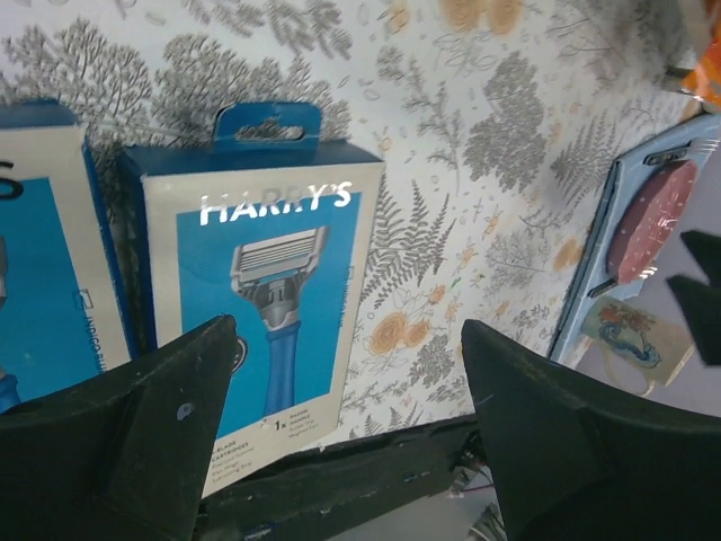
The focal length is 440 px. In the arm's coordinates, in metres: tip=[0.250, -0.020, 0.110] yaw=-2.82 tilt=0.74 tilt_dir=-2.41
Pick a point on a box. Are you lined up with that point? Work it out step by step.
Box: at (256, 224)
Where the gripper would land if it went straight down: (251, 248)
Gap right in the picture ~ 0.004 m
Gap up in the picture ~ 0.011 m
Picture right, in the arm's axes = (cos(yaw), sin(yaw)) = (cos(-2.82), sin(-2.82)) = (-0.949, -0.316)
Picture up, in the arm's axes = (-sin(yaw), cos(yaw)) = (0.316, -0.949)
Move = gap right * picture right + gap up * picture up = 0.004 * (-0.949, -0.316) + 0.011 * (0.316, -0.949) = (0.000, -0.012) m
Target = tip + move = (0.250, -0.020) + (0.000, -0.012) = (0.250, -0.032) m
Distance to move = sqrt(0.000**2 + (-0.012)**2) = 0.012 m
Lined up (within 0.02 m)? 0.012 < 0.02, so yes
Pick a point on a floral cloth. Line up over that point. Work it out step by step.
Floral cloth: at (499, 107)
Where the gripper would land if it went straight down: (251, 248)
Gap right in the picture ~ 0.218 m
Gap up in the picture ~ 0.020 m
Picture right, in the arm's axes = (cos(yaw), sin(yaw)) = (cos(-2.82), sin(-2.82)) = (-0.949, -0.316)
Picture up, in the arm's axes = (-sin(yaw), cos(yaw)) = (0.316, -0.949)
Move = gap right * picture right + gap up * picture up = 0.218 * (-0.949, -0.316) + 0.020 * (0.316, -0.949) = (-0.201, -0.088) m
Target = tip + move = (0.250, -0.020) + (-0.201, -0.088) = (0.049, -0.108) m
Distance to move = sqrt((-0.201)**2 + (-0.088)**2) = 0.219 m
Lined up before moving (within 0.02 m)? 0.219 >= 0.02, so no
